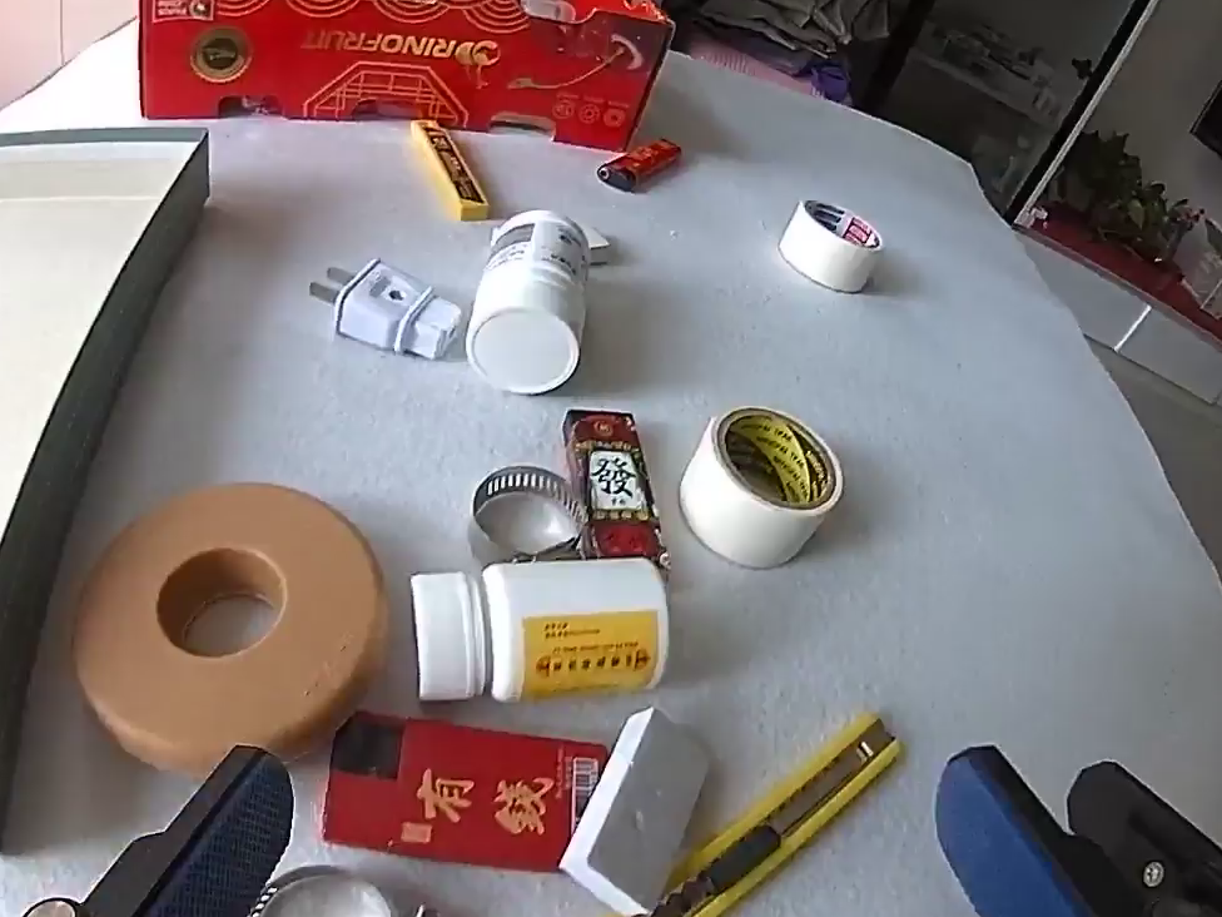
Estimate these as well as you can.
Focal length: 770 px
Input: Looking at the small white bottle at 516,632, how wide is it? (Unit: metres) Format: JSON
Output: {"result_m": 0.04}
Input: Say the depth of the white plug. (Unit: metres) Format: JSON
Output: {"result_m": 0.30}
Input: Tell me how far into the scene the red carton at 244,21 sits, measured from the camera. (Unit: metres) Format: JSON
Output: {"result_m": 0.35}
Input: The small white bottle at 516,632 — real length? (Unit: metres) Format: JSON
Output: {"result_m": 0.07}
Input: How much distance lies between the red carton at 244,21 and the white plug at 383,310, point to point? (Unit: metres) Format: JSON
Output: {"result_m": 0.25}
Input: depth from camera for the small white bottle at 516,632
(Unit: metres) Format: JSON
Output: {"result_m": 0.20}
